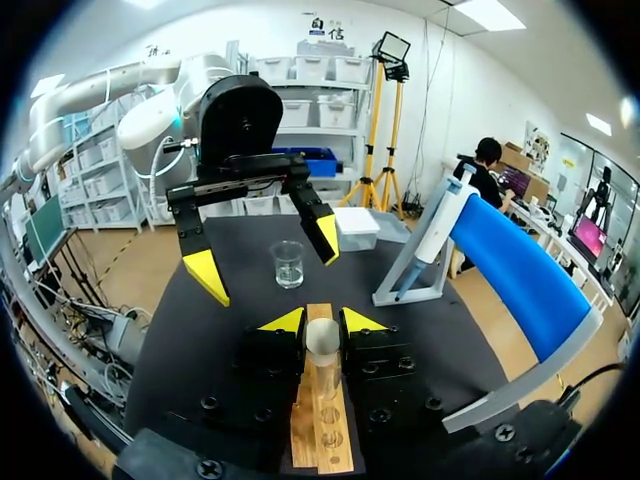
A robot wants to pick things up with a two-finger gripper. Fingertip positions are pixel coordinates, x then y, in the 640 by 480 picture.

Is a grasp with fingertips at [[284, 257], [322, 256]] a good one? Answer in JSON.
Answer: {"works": false, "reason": "finger_hits_object"}

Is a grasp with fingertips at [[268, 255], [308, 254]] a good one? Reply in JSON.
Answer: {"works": true}

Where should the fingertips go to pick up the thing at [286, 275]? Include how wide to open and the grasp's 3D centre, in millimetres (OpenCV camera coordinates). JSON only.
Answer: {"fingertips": [[266, 263], [309, 260]], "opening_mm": 87, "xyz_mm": [-74, 56, 424]}

